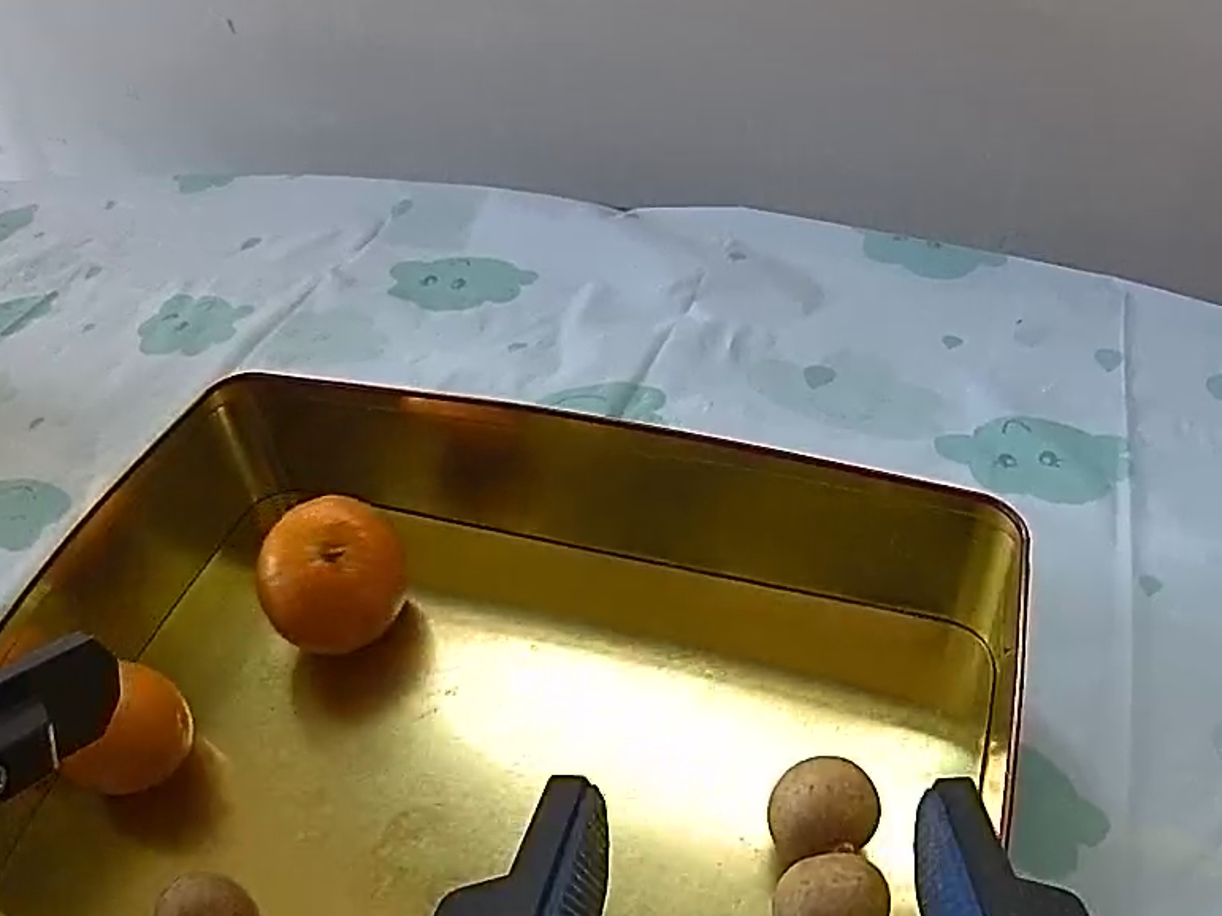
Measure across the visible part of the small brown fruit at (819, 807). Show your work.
Real size ≈ 2.4 cm
Edges: (768, 821), (877, 793)
Size in the image = sqrt((877 - 768)^2 + (821 - 793)^2) = 113 px
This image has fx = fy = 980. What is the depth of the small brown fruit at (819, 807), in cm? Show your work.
Distance from the camera = focal length * real size / size in the image = 980 * 2.4 / 113 = 20.8 cm
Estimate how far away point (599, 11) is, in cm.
49.4
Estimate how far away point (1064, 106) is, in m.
0.458
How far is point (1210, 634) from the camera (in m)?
0.260
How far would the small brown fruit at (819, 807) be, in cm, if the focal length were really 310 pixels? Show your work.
Distance from the camera = focal length * real size / size in the image = 310 * 2.4 / 113 = 6.6 cm
